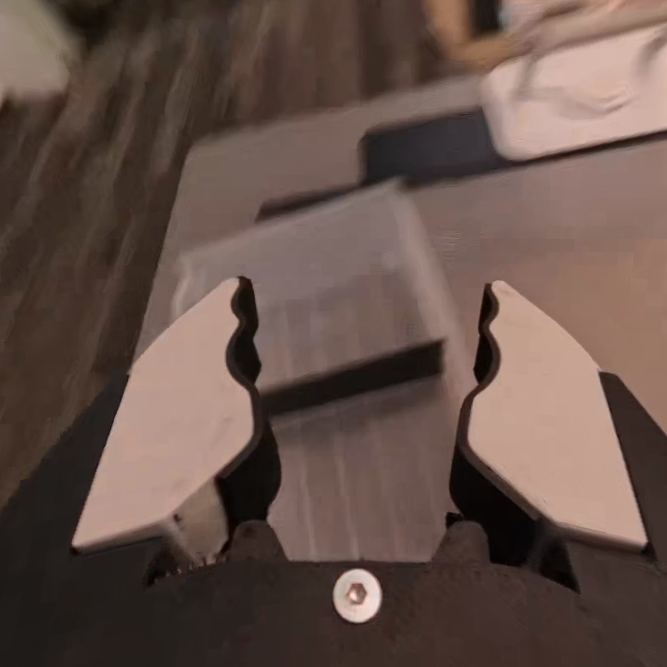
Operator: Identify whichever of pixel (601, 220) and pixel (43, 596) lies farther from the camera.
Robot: pixel (601, 220)
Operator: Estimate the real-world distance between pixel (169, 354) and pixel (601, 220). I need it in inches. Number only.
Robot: 16.6
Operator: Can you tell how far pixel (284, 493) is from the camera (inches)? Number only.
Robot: 14.5
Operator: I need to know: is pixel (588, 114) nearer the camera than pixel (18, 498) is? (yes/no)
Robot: no
